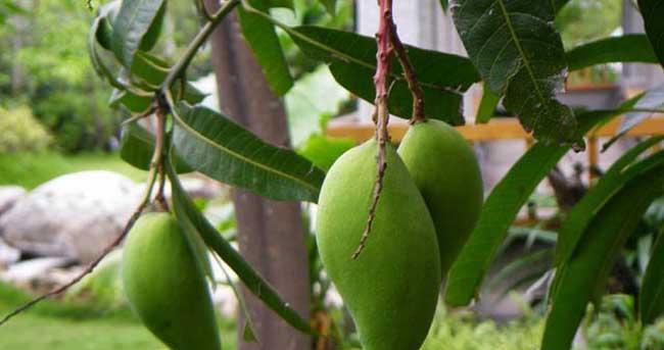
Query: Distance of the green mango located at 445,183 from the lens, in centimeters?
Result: 96.5 cm
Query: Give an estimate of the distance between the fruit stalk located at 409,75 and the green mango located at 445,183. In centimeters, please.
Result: 7.6 cm
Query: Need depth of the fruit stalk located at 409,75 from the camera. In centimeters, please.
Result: 97.1 cm
